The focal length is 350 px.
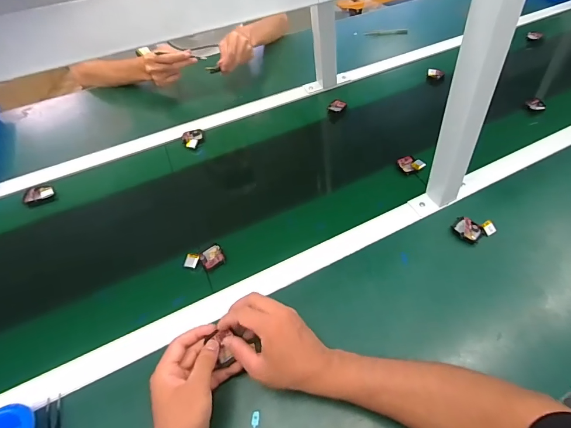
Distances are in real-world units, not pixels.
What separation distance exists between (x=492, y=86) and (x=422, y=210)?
0.762ft

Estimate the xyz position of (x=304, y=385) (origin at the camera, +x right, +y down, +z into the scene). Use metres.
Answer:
(0.025, 0.187, 0.394)

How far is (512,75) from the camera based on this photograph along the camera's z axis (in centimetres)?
123.8

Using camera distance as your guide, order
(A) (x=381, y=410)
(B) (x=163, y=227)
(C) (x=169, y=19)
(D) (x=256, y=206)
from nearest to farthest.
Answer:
1. (C) (x=169, y=19)
2. (A) (x=381, y=410)
3. (B) (x=163, y=227)
4. (D) (x=256, y=206)

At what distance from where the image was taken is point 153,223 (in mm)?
1089

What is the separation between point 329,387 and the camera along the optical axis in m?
0.392

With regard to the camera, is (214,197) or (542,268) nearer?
(542,268)

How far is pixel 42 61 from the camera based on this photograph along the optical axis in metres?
0.263

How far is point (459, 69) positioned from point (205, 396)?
481 millimetres

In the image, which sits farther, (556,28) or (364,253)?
(556,28)

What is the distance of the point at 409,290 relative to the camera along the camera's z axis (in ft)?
1.622

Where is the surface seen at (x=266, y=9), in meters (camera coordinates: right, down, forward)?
(-0.014, -0.168, 0.284)

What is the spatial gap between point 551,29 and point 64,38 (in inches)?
65.84

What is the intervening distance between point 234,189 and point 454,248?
833 mm

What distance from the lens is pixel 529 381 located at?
396mm

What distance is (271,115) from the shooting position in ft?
2.935

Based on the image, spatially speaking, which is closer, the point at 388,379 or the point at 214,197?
the point at 388,379

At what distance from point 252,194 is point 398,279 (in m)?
0.827

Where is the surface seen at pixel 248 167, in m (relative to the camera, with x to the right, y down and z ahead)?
(-0.116, -0.161, 1.224)

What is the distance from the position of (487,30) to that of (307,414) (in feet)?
1.587

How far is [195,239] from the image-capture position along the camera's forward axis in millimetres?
1168

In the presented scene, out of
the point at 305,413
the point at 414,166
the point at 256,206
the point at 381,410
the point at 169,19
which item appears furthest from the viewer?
the point at 256,206

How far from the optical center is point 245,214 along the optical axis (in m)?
1.271
